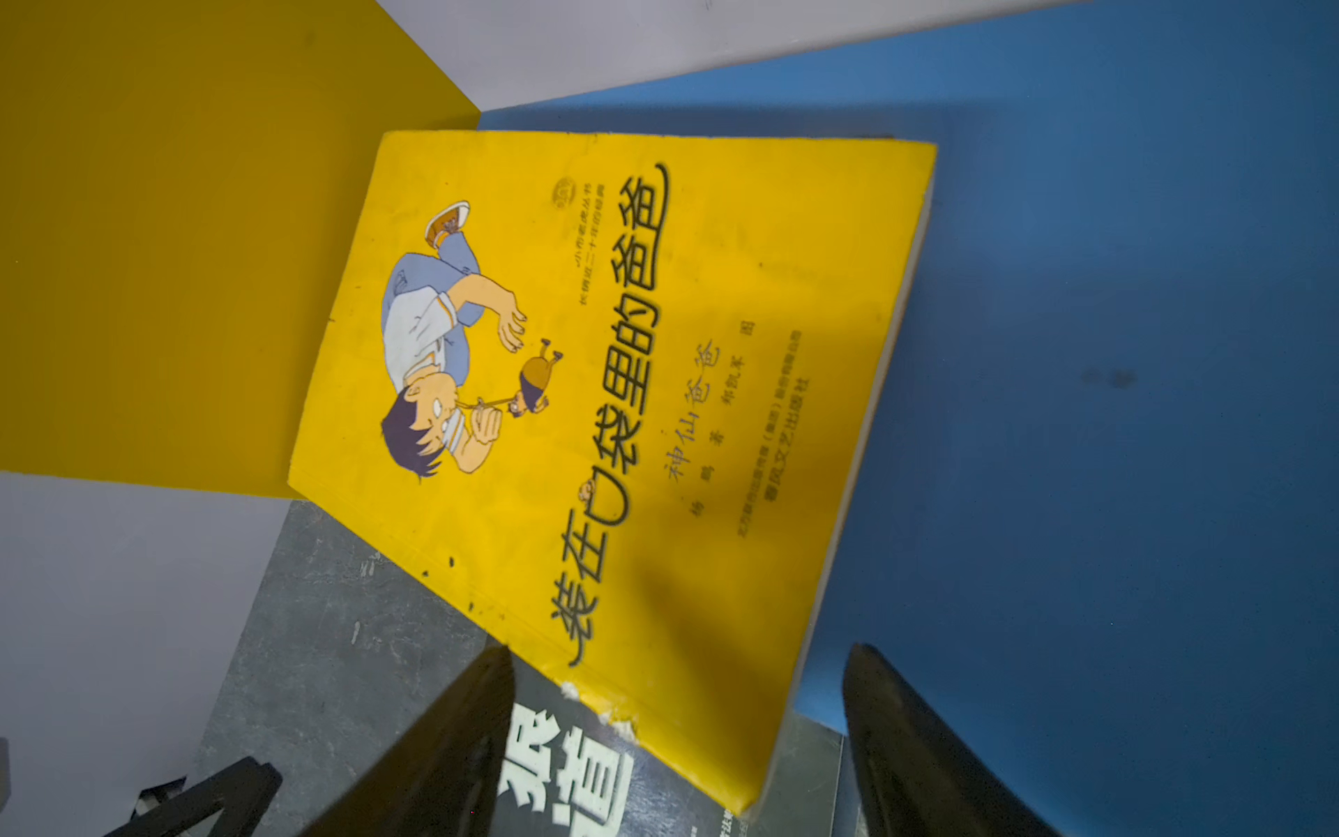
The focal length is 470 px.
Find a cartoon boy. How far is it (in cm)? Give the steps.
Location: (439, 294)
Edge pixels: (454, 205), (454, 458)
Span in the image = 458 - 205 = 253 px
Physical span ≈ 8.5 cm
Distance = focal length × physical span / span in the image = 470 × 8.5 / 253 = 15.8 cm
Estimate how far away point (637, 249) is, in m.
0.129
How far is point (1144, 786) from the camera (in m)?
0.095
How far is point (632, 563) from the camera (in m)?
0.117
